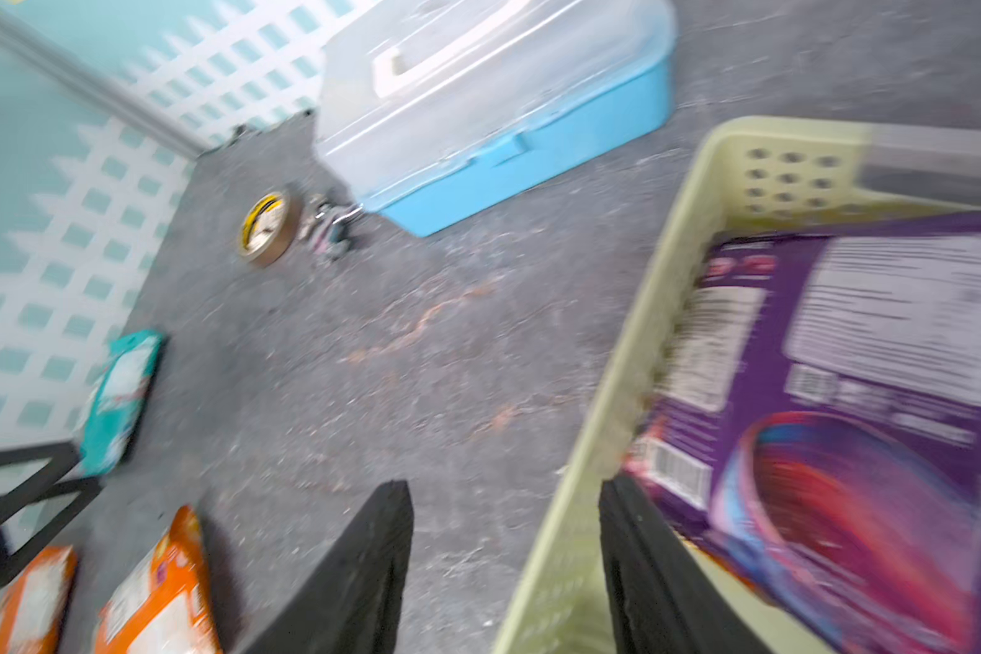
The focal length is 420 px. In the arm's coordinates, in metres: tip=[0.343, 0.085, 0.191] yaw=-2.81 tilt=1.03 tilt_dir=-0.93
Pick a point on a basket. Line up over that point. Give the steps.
Basket: at (781, 172)
Where the gripper would land: (649, 515)
Error right in the image ~ 0.100 m
Error up in the image ~ 0.146 m
Image right, in the arm's axes = (cos(yaw), sin(yaw)) = (cos(-2.81), sin(-2.81)) = (-0.946, -0.326)
Image up, in the arm's axes = (-sin(yaw), cos(yaw)) = (0.326, -0.946)
Move = error right * image right + error up * image up = 0.100 * (-0.946, -0.326) + 0.146 * (0.326, -0.946) = (-0.047, -0.171) m
New position = tip + move = (0.343, 0.085) + (-0.047, -0.171) = (0.296, -0.086) m
Distance to move = sqrt((-0.047)**2 + (-0.171)**2) = 0.177 m
Lined up before the move (within 0.02 m)? 0.177 >= 0.02, so no
